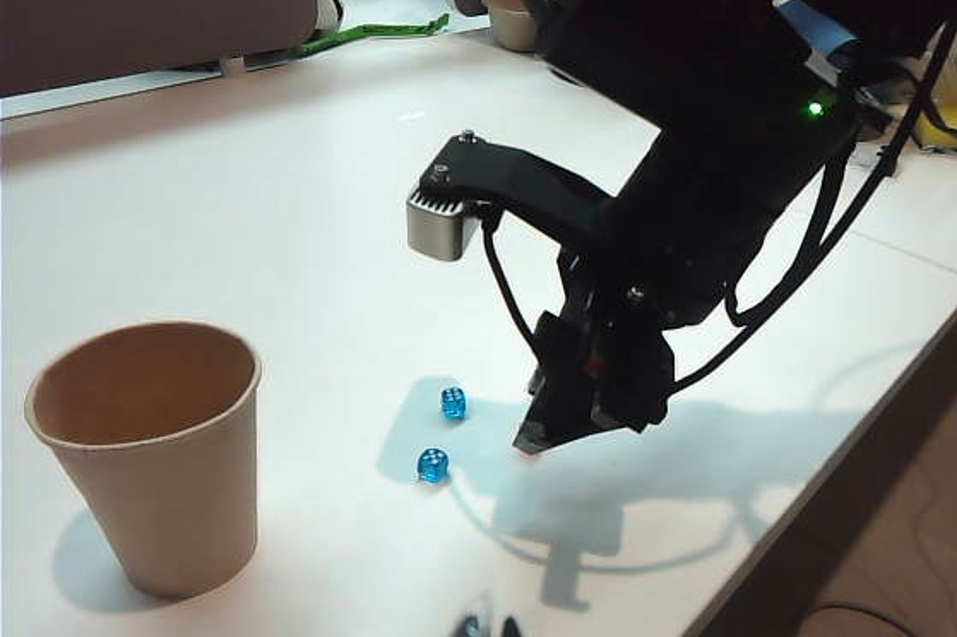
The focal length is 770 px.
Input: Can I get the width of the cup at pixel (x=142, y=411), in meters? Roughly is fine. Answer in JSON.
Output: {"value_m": 0.07}
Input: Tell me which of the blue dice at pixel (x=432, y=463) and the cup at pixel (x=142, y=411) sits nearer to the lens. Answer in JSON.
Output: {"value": "cup"}
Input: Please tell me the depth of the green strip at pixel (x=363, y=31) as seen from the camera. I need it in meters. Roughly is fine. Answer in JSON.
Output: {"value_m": 0.97}
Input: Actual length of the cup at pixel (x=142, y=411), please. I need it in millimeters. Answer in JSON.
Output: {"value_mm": 104}
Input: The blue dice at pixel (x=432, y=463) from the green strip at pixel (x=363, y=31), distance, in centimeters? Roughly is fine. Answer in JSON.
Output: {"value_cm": 76}
